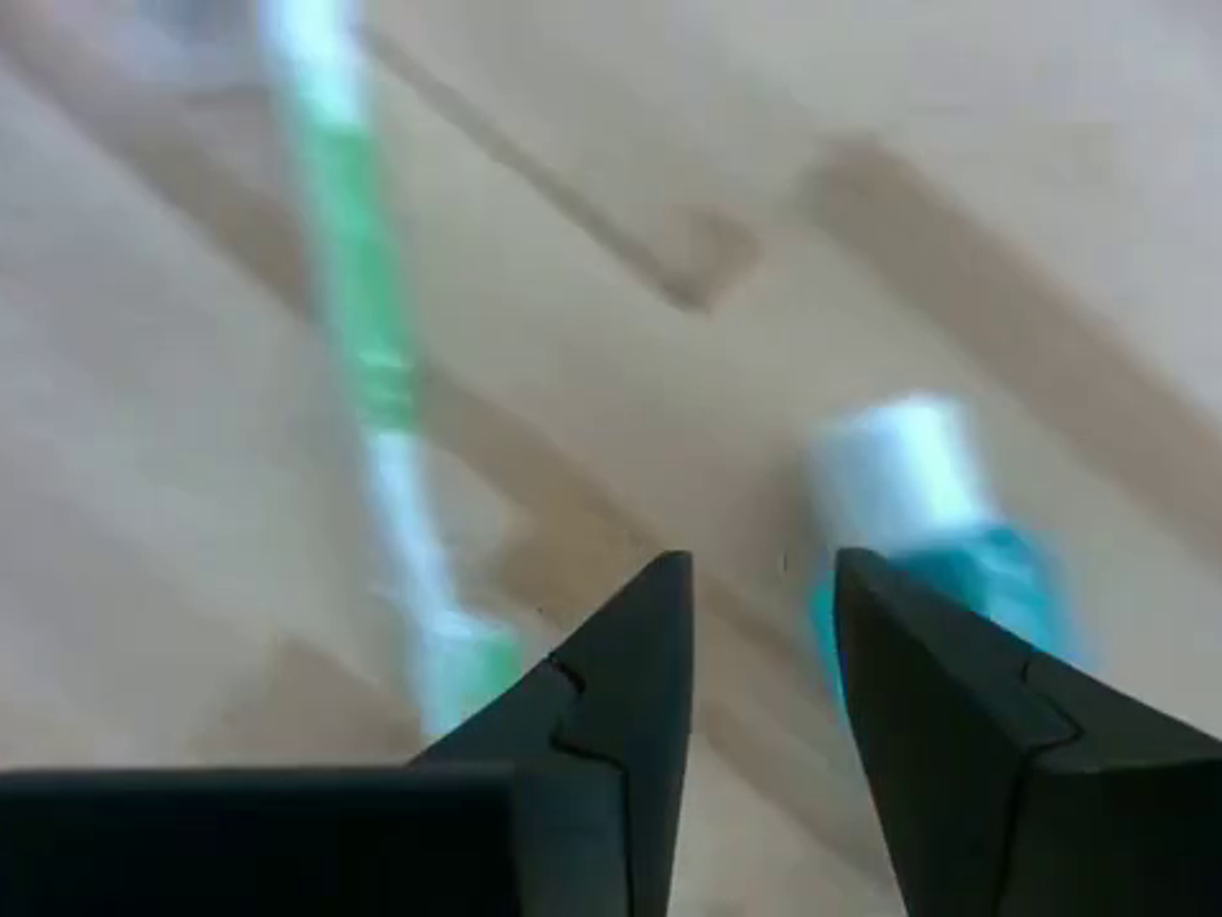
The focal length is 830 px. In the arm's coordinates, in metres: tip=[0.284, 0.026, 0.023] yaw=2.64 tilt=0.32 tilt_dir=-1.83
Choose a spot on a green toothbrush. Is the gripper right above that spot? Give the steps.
Green toothbrush: at (464, 661)
Where the gripper would land: (776, 550)
Gap right in the image ≈ -0.054 m
Gap up in the image ≈ -0.020 m
Image right, in the arm's axes = (cos(yaw), sin(yaw)) = (cos(2.64), sin(2.64)) = (-0.877, 0.481)
Image up, in the arm's axes = (-sin(yaw), cos(yaw)) = (-0.481, -0.877)
Move = gap right · image right + gap up · image up = -0.054 · (-0.877, 0.481) + (-0.020) · (-0.481, -0.877) = (0.057, -0.008) m
Goal = tip + move = (0.284, 0.026) + (0.057, -0.008) = (0.341, 0.018) m
Distance to move = √(0.057² + (-0.008)²) = 0.058 m
Lined up (within 0.02 m)? 0.058 ≥ 0.02, so no
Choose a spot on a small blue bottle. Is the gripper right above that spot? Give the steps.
Small blue bottle: at (905, 505)
Where the gripper would land: (776, 550)
Gap right in the image ≈ 0.020 m
Gap up in the image ≈ 0.009 m
Image right, in the arm's axes = (cos(yaw), sin(yaw)) = (cos(2.64), sin(2.64)) = (-0.877, 0.481)
Image up, in the arm's axes = (-sin(yaw), cos(yaw)) = (-0.481, -0.877)
Move = gap right · image right + gap up · image up = 0.020 · (-0.877, 0.481) + 0.009 · (-0.481, -0.877) = (-0.022, 0.002) m
Goal = tip + move = (0.284, 0.026) + (-0.022, 0.002) = (0.262, 0.028) m
Distance to move = √((-0.022)² + 0.002²) = 0.022 m
Lined up (within 0.02 m)? 0.022 ≥ 0.02, so no
